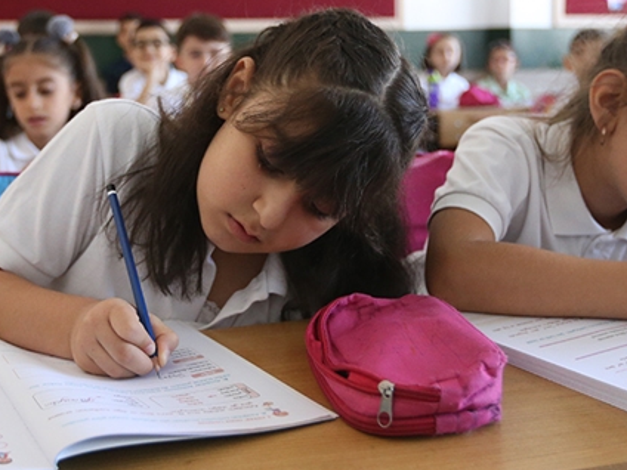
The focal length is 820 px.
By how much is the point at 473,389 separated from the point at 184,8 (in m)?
5.22

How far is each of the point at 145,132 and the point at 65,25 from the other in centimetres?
163

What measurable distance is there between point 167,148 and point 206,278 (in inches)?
6.6

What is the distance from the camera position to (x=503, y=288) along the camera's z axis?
94 cm

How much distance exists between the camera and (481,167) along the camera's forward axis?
1.11 metres

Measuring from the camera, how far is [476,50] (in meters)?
6.25

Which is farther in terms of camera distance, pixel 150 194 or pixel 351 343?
pixel 150 194

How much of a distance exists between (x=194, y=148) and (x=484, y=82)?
537 centimetres

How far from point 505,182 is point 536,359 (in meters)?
0.42

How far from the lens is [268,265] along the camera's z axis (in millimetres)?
991

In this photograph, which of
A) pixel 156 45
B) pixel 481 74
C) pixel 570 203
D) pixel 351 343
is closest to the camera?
pixel 351 343

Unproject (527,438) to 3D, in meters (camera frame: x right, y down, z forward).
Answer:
(0.15, 0.14, 0.59)

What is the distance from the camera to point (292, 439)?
0.58 meters

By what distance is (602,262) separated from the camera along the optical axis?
941 millimetres

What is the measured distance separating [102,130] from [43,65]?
4.61 feet

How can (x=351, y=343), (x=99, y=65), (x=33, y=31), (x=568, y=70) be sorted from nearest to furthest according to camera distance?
(x=351, y=343) → (x=568, y=70) → (x=33, y=31) → (x=99, y=65)

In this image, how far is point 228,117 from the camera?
0.86 m

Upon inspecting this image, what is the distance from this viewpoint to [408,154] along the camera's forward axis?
0.87 metres

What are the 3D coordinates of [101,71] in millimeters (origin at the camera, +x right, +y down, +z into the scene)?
(-1377, -1060, 5234)

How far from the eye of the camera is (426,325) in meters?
0.71

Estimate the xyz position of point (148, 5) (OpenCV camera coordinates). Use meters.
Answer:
(-1.10, -1.53, 5.36)

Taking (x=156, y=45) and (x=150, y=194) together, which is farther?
(x=156, y=45)

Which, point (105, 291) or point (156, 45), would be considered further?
point (156, 45)
